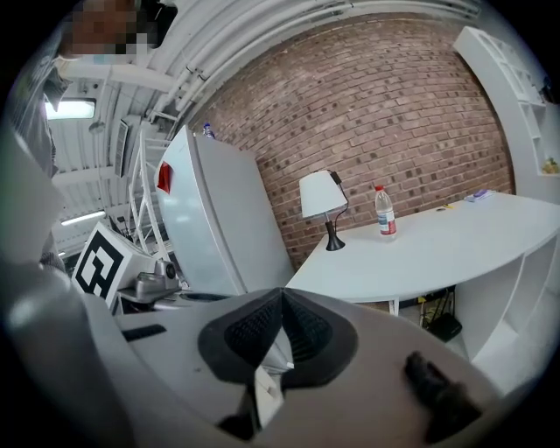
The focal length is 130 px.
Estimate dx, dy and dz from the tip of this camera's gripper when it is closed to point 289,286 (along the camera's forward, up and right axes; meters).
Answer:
(0.326, -0.177, 0.024)

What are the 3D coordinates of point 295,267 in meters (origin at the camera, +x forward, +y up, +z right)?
(1.068, -0.390, 0.093)

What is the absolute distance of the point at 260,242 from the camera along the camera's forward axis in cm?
73.9

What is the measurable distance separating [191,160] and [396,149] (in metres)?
1.101

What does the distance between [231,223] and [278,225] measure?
50.4 cm

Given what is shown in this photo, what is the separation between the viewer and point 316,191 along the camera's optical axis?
0.522 metres

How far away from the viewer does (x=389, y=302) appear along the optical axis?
31.2 cm

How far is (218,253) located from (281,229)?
614 mm

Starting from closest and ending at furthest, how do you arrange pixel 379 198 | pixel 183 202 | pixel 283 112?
pixel 379 198
pixel 183 202
pixel 283 112

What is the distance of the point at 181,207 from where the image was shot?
52.5cm

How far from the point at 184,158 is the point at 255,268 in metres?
0.610

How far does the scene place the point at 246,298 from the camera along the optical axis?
0.080 metres

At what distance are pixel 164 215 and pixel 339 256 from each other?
971mm

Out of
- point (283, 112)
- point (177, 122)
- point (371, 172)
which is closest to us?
point (371, 172)

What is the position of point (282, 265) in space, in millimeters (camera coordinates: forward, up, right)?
(884, -309, -14)

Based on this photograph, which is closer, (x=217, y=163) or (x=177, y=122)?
(x=217, y=163)

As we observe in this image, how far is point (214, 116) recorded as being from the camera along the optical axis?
3.538ft

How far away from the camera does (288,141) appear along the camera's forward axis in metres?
0.869

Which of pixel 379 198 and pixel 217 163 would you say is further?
pixel 217 163

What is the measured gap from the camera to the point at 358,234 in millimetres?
670

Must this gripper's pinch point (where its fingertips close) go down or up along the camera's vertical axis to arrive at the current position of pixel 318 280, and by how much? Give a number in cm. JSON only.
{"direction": "down", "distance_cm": 14.6}

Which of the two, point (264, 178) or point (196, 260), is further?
point (264, 178)

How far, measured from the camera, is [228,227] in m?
0.562

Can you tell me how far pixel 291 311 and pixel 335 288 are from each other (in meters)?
0.318

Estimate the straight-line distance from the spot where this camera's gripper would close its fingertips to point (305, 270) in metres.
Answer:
0.432

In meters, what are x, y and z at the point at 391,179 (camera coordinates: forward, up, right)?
(0.660, 0.254, 0.661)

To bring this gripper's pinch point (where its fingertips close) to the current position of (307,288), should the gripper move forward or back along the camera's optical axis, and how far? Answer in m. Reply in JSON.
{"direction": "forward", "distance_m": 0.282}
